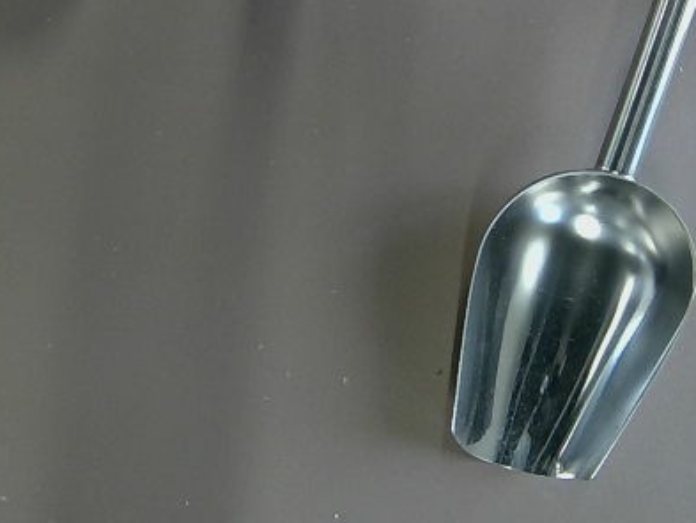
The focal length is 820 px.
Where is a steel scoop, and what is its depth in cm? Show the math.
Location: (583, 275)
Endpoints: (528, 187), (695, 265)
Size in pixels = √((695 - 528)² + (265 - 187)²) = 184 px
Actual size ≈ 8.1 cm
Depth = focal length × actual size / size in pixels = 820 × 8.1 / 184 = 36.1 cm
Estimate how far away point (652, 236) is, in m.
0.37
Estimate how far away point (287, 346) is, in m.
0.39
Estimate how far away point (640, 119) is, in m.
0.36
